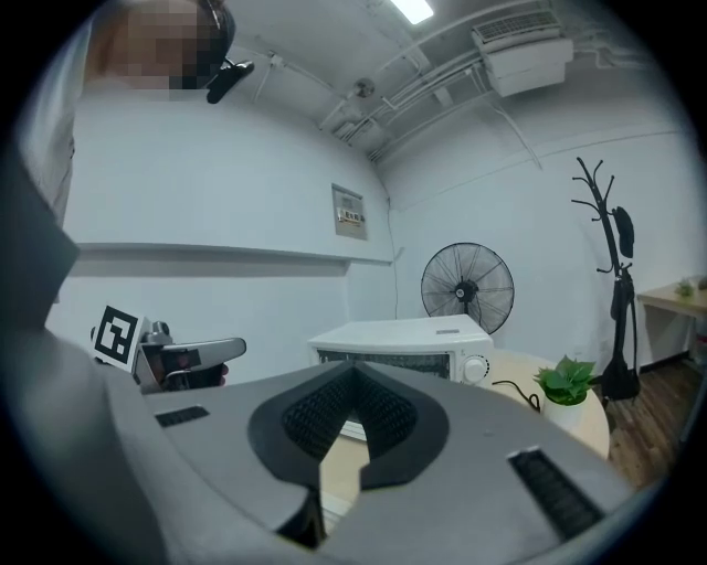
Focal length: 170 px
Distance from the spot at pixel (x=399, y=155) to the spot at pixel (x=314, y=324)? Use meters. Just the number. 2.43
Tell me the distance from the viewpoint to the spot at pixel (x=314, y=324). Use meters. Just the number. 1.36
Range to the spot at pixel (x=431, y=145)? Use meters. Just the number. 1.68
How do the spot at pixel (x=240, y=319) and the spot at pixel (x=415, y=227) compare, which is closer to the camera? spot at pixel (x=240, y=319)
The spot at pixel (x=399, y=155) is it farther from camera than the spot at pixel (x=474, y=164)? Yes
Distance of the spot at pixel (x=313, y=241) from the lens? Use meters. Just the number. 1.31
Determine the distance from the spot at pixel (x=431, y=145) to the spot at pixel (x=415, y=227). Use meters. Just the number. 1.14
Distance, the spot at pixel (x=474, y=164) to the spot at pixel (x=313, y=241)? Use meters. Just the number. 1.88
